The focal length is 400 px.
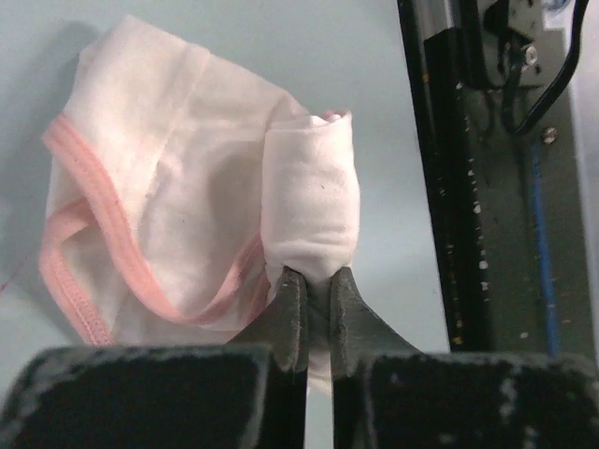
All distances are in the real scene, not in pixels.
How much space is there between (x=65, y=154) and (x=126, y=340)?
59mm

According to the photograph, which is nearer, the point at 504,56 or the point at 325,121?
the point at 325,121

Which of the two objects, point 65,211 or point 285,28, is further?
point 285,28

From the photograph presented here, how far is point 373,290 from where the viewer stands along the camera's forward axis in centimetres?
18.4

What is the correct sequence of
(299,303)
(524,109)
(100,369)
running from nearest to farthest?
(100,369) → (299,303) → (524,109)

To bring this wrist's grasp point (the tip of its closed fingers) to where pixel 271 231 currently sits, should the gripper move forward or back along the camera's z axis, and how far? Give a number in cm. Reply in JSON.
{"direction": "back", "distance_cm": 2.1}

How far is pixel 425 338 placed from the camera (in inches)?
7.91

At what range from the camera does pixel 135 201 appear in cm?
12.7

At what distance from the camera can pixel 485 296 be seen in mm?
223

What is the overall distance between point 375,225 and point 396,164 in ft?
0.107

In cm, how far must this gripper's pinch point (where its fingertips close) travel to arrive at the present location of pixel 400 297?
6.1

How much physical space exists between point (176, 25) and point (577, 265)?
0.290 metres

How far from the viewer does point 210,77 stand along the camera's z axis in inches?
5.25

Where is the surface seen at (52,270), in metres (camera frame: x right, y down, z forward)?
(-0.070, 0.013, 0.119)

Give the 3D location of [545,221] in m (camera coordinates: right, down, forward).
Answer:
(0.161, -0.002, 0.251)

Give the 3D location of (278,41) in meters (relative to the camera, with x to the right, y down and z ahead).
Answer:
(-0.008, -0.073, 0.160)

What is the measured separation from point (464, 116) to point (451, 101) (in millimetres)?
11

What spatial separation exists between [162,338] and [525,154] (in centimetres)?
22.9

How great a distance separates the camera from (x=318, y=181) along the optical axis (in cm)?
12.7

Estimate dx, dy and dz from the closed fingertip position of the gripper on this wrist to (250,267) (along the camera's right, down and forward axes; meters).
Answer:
(-0.026, -0.005, -0.008)

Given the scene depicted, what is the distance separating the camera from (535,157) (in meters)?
0.244

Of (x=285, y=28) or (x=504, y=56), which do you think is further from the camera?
(x=504, y=56)

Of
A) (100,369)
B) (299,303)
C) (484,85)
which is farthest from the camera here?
(484,85)

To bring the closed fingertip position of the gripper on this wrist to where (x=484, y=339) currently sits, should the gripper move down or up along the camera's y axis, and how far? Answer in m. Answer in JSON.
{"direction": "down", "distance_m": 0.047}

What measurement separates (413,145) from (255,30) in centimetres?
9.1

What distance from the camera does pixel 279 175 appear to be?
0.419ft

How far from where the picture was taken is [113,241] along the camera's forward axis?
0.393 feet
